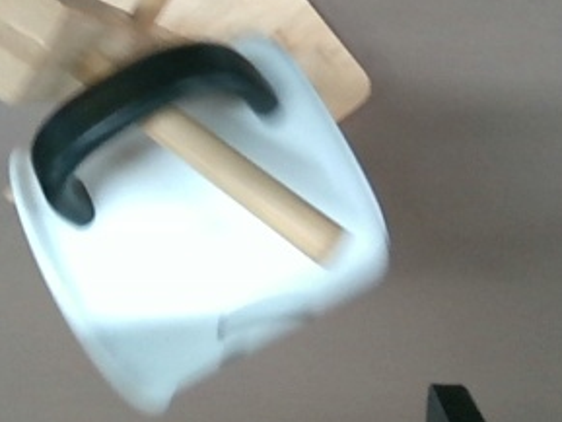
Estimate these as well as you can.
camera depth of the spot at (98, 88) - 18 cm.
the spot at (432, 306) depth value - 51 cm.
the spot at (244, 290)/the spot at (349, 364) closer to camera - The spot at (244, 290).
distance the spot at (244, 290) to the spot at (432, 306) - 32 cm.
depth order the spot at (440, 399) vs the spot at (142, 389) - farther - The spot at (142, 389).
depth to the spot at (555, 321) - 51 cm.
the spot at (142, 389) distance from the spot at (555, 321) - 36 cm.
